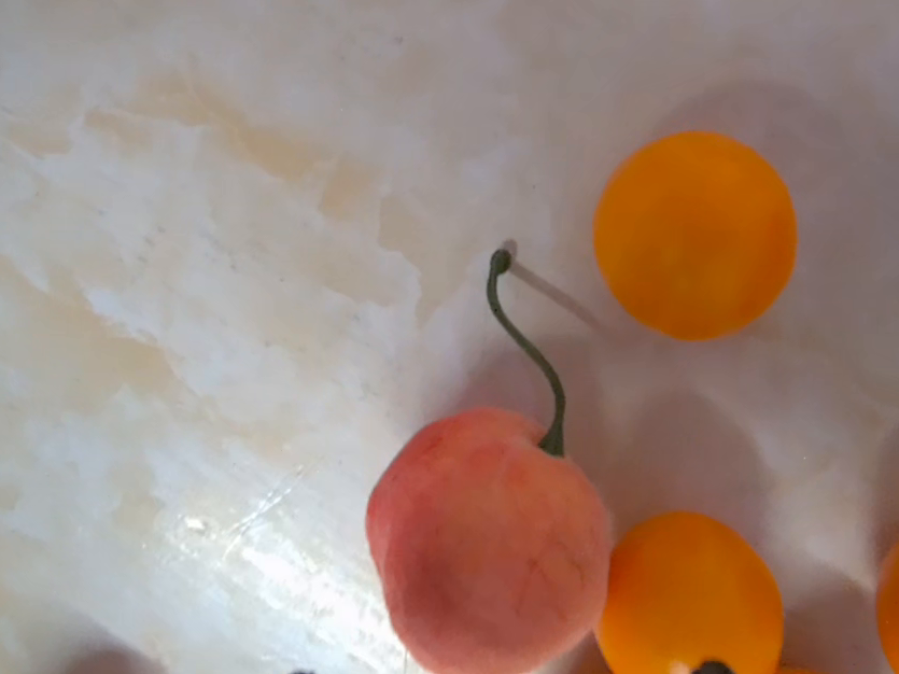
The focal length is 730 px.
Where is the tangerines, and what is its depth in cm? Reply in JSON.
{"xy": [689, 595], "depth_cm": 11.9}
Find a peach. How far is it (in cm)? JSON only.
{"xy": [490, 547], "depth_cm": 10.7}
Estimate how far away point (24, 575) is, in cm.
16.0
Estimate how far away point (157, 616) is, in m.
0.16
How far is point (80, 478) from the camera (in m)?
0.16
